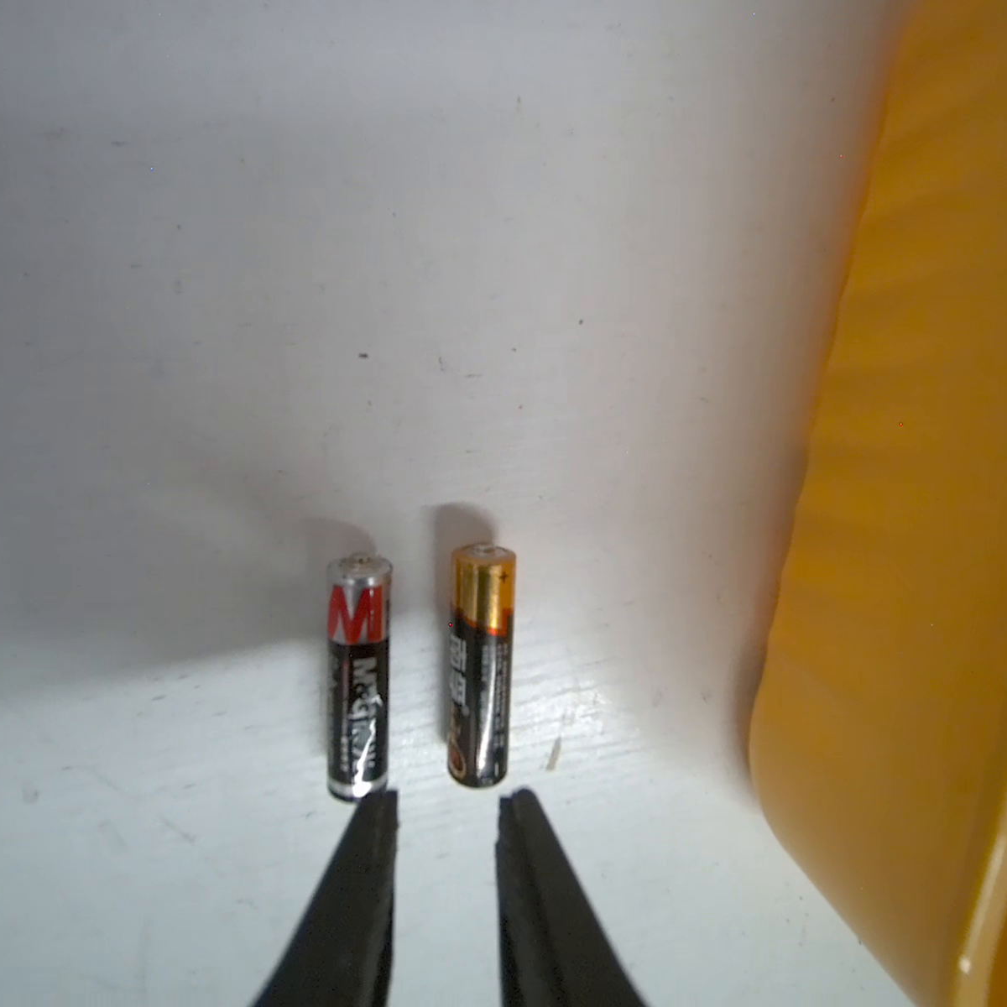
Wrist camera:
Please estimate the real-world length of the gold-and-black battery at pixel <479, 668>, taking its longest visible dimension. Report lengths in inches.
2.0 in
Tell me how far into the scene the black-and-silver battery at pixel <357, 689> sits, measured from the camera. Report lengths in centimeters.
11.5 cm
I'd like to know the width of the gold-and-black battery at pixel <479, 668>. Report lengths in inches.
0.5 in
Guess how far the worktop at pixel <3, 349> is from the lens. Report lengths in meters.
0.105 m
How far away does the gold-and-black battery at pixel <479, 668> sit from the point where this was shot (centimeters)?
12.0 cm
